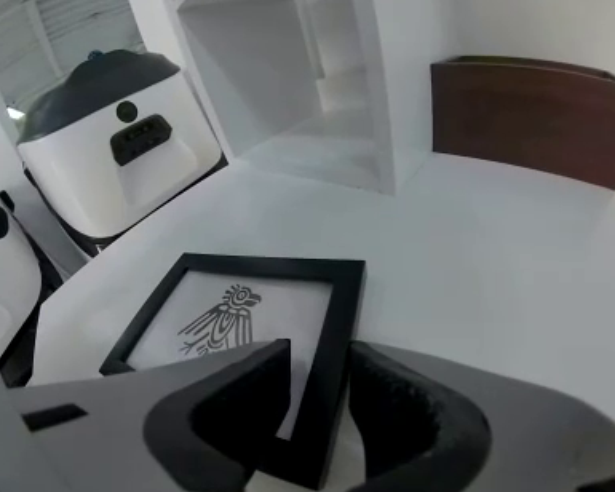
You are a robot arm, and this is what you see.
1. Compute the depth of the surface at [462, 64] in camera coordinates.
0.157 meters.
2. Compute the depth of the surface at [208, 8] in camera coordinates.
0.234 meters.
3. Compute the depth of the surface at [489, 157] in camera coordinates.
0.197 meters.
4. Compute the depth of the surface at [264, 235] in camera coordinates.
0.216 meters.
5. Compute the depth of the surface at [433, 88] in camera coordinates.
0.190 meters.
